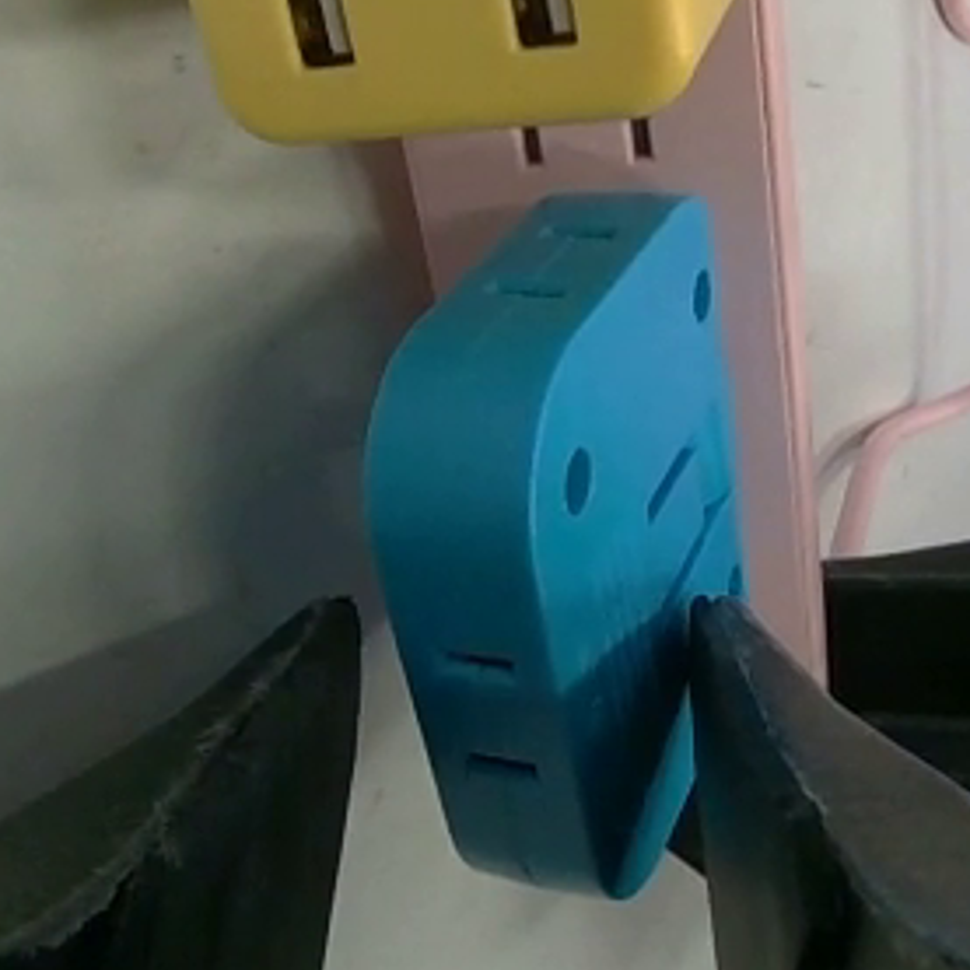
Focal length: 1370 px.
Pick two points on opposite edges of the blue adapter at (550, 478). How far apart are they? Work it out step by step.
Physical span ≈ 6.8 cm
Endpoints: (532, 217), (580, 891)
Span in the image = √((580 − 532)² + (891 − 217)²) = 676 px
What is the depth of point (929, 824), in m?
0.086
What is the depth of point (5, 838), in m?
0.086
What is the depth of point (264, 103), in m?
0.112
